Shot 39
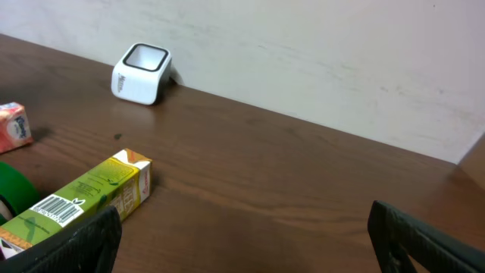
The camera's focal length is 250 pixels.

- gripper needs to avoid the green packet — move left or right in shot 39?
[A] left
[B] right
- [B]
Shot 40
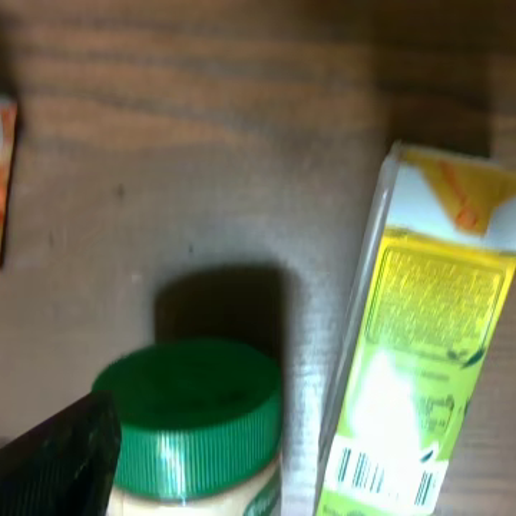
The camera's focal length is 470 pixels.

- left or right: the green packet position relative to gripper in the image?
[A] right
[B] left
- [A]
